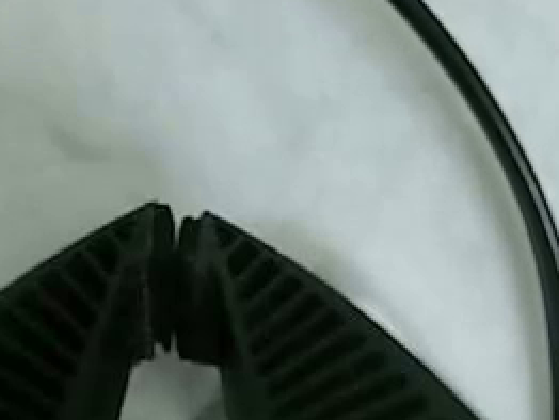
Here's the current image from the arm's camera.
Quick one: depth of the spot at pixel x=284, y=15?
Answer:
0.133 meters
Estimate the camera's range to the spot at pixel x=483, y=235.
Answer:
0.139 meters
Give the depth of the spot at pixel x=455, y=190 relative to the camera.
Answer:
0.138 meters
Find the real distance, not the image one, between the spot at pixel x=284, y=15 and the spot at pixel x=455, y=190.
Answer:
0.035 meters
